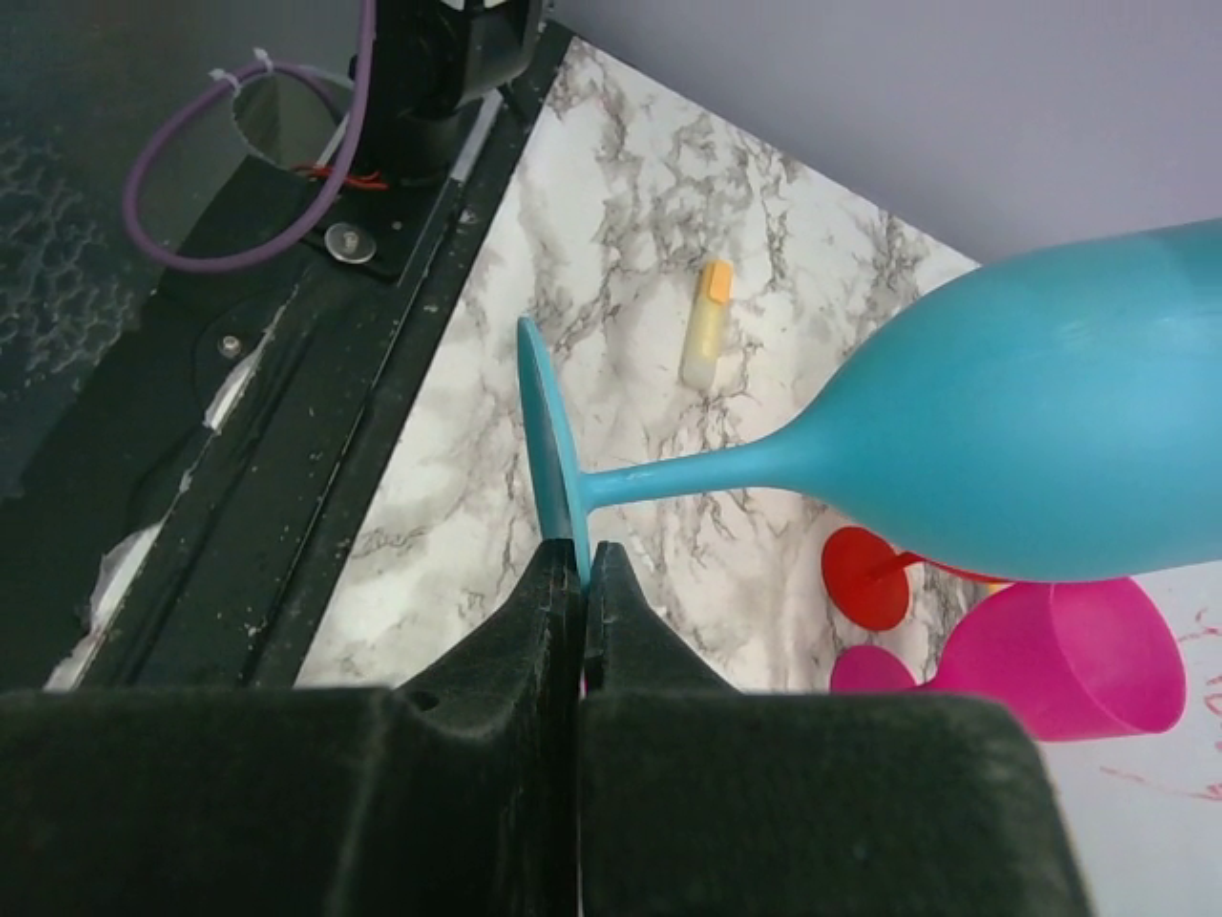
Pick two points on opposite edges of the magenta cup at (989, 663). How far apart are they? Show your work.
Physical size ≈ 18.3 cm
Endpoints: (832, 670), (1179, 656)
Size in the image = √((1179 - 832)² + (670 - 656)²) = 347 px
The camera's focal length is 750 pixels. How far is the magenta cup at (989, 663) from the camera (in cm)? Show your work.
Depth = focal length × physical size / size in the image = 750 × 18.3 / 347 = 39.6 cm
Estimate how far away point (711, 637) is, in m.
0.449
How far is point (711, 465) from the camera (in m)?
0.160
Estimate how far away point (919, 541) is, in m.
0.160
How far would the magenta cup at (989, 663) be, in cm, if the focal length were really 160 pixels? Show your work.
Depth = focal length × physical size / size in the image = 160 × 18.3 / 347 = 8.4 cm
